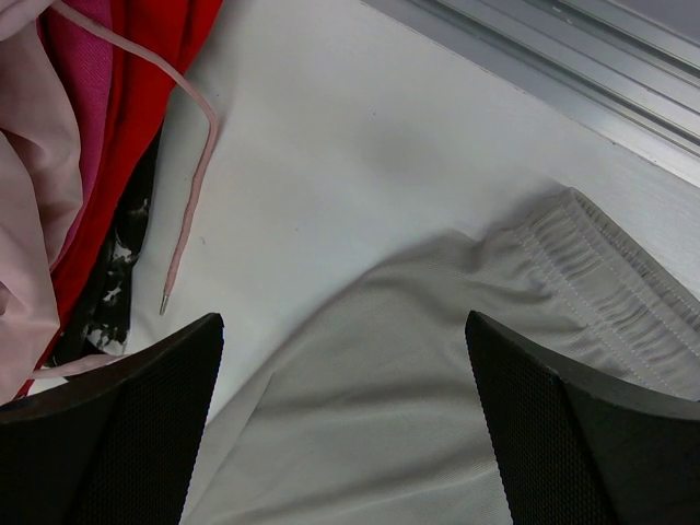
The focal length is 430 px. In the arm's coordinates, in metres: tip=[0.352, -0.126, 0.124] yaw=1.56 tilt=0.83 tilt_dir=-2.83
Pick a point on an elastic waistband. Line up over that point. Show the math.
Elastic waistband: at (640, 312)
Going straight down, the gripper lands at: (404, 282)
Gap right in the image ≈ 0.118 m
Gap up in the image ≈ -0.010 m
Image right, in the arm's axes = (cos(yaw), sin(yaw)) = (cos(1.56), sin(1.56)) = (0.011, 1.000)
Image up, in the arm's axes = (-sin(yaw), cos(yaw)) = (-1.000, 0.011)
Move = gap right × image right + gap up × image up = 0.118 × (0.011, 1.000) + (-0.010) × (-1.000, 0.011) = (0.011, 0.118) m
New position = tip + move = (0.352, -0.126) + (0.011, 0.118) = (0.363, -0.008) m
Length of the move = √(0.011² + 0.118²) = 0.119 m
Lined up to begin with (within 0.02 m)? 0.119 ≥ 0.02, so no
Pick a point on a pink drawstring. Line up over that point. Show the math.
Pink drawstring: at (101, 32)
Going straight down, the gripper lands at: (404, 282)
Gap right in the image ≈ -0.117 m
Gap up in the image ≈ 0.121 m
Image right, in the arm's axes = (cos(yaw), sin(yaw)) = (cos(1.56), sin(1.56)) = (0.011, 1.000)
Image up, in the arm's axes = (-sin(yaw), cos(yaw)) = (-1.000, 0.011)
Move = gap right × image right + gap up × image up = -0.117 × (0.011, 1.000) + 0.121 × (-1.000, 0.011) = (-0.122, -0.116) m
New position = tip + move = (0.352, -0.126) + (-0.122, -0.116) = (0.230, -0.242) m
Length of the move = √((-0.122)² + (-0.116)²) = 0.168 m
Lined up to begin with (within 0.02 m)? 0.168 ≥ 0.02, so no
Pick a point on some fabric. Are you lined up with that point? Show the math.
Fabric: at (39, 142)
Going straight down, the gripper lands at: (404, 282)
Gap right in the image ≈ -0.134 m
Gap up in the image ≈ 0.071 m
Image right, in the arm's axes = (cos(yaw), sin(yaw)) = (cos(1.56), sin(1.56)) = (0.011, 1.000)
Image up, in the arm's axes = (-sin(yaw), cos(yaw)) = (-1.000, 0.011)
Move = gap right × image right + gap up × image up = -0.134 × (0.011, 1.000) + 0.071 × (-1.000, 0.011) = (-0.072, -0.133) m
New position = tip + move = (0.352, -0.126) + (-0.072, -0.133) = (0.280, -0.259) m
Length of the move = √((-0.072)² + (-0.133)²) = 0.151 m
Lined up (within 0.02 m)? 0.151 ≥ 0.02, so no
